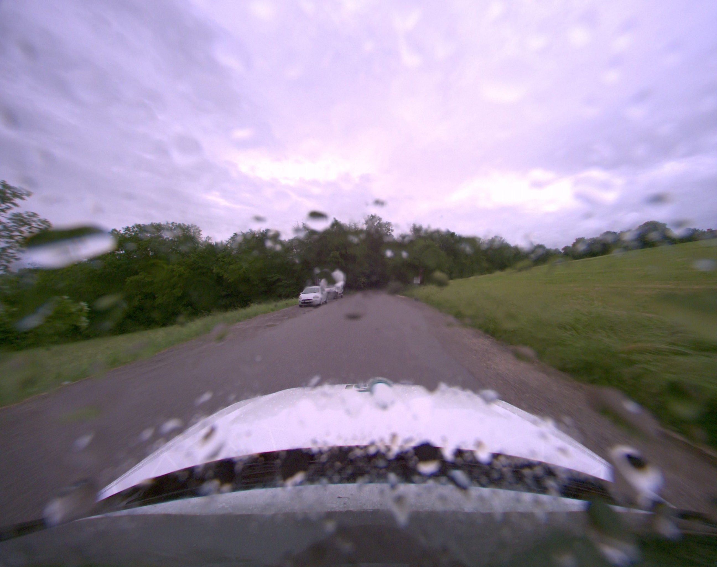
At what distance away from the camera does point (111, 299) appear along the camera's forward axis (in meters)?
50.3

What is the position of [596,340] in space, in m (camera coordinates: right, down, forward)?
(4.12, 1.02, 4.74)

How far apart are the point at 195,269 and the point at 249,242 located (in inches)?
556

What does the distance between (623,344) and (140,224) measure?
84.0m

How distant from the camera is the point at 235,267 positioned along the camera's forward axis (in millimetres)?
46840

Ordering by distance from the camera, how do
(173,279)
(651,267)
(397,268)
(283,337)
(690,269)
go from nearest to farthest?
(283,337)
(690,269)
(651,267)
(397,268)
(173,279)

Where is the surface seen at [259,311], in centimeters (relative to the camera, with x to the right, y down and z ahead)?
(-631, 176, 1621)

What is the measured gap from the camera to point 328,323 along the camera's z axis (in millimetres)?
10089

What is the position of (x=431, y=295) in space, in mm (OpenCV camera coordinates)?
(5672, 1139, 22499)

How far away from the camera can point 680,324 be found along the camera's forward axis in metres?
3.81

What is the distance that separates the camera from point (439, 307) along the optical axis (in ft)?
56.0

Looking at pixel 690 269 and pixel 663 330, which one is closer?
pixel 663 330

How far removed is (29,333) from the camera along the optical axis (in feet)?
22.7

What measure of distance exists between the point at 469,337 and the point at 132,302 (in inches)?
2424

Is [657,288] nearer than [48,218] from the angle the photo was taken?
No

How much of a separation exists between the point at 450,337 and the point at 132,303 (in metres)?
61.3

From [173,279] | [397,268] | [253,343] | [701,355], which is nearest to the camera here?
[701,355]

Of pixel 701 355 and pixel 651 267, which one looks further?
pixel 651 267

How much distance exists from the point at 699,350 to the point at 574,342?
1539mm

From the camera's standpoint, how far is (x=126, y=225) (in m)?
61.7

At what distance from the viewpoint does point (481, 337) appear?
8.04m

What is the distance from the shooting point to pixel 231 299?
161ft

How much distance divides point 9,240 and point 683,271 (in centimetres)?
2502
